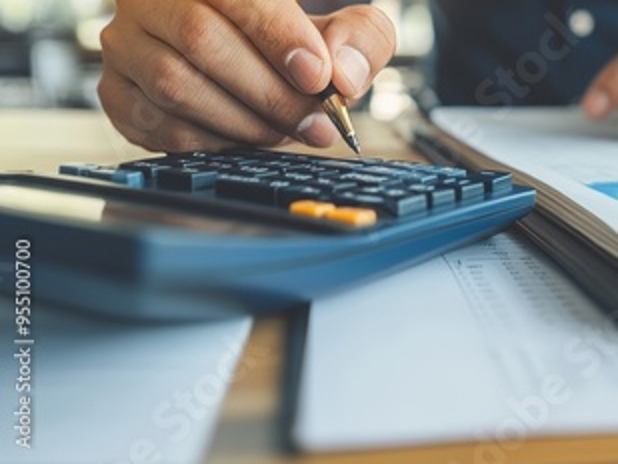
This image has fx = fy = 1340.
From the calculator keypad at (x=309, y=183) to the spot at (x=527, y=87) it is 0.508 metres.
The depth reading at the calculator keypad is 0.445 metres.
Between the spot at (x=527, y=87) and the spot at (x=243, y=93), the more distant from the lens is the spot at (x=527, y=87).
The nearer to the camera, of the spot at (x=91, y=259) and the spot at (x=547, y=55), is the spot at (x=91, y=259).
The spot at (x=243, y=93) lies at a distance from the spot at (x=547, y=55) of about 0.426 metres.
